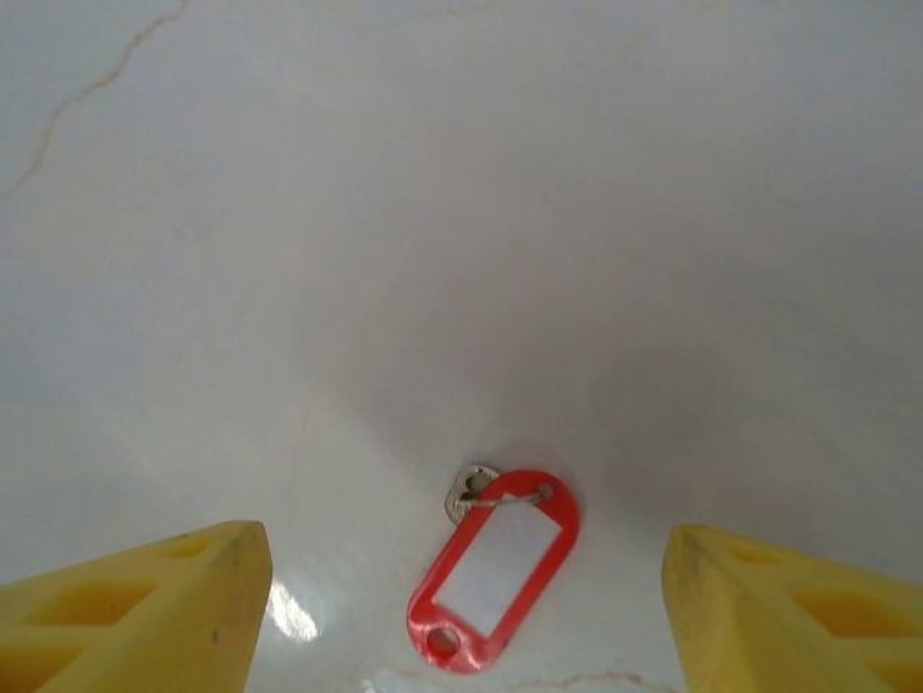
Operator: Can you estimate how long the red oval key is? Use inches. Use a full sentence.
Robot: Measured end to end, the red oval key is approximately 2 inches.
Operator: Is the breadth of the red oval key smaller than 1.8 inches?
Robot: Yes.
